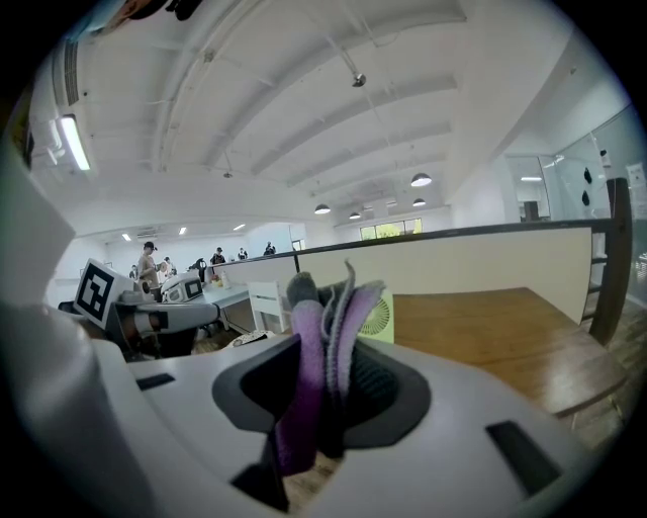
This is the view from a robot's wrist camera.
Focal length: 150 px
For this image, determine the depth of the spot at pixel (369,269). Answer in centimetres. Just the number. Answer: 77.8
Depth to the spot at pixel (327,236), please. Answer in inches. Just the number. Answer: 243.3
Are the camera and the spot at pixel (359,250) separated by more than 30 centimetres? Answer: yep
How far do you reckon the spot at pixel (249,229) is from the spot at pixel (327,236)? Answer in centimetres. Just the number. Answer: 325.8
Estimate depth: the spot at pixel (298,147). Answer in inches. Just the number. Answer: 127.1
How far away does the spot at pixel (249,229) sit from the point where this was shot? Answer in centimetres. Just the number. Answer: 587.1
